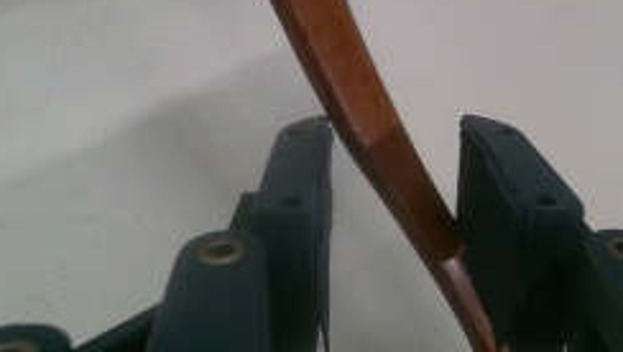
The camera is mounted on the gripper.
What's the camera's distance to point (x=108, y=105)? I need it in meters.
0.127 meters.
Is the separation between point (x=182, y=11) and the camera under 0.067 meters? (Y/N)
N
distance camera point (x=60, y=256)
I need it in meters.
I'd estimate 0.112 meters.
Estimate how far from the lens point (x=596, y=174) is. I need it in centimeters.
Its depth is about 19.3 centimeters.
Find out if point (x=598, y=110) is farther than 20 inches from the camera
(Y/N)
N
